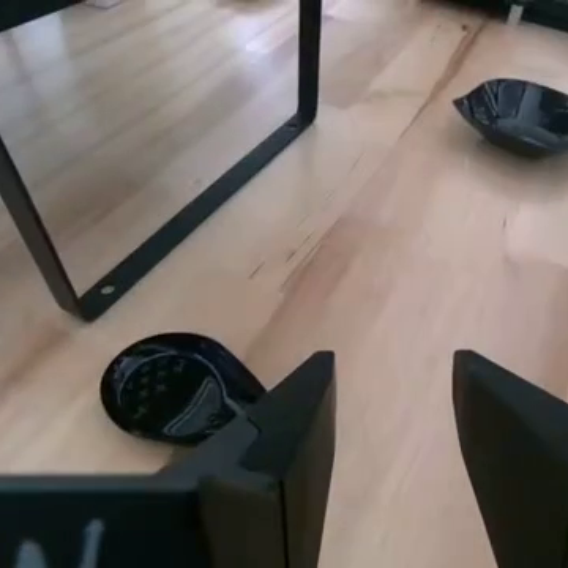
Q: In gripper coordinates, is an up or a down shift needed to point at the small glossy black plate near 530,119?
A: Move the gripper up.
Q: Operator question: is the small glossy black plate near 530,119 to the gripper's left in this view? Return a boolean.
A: false
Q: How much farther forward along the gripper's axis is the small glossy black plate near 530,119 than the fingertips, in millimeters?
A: I'd say 284 millimeters.
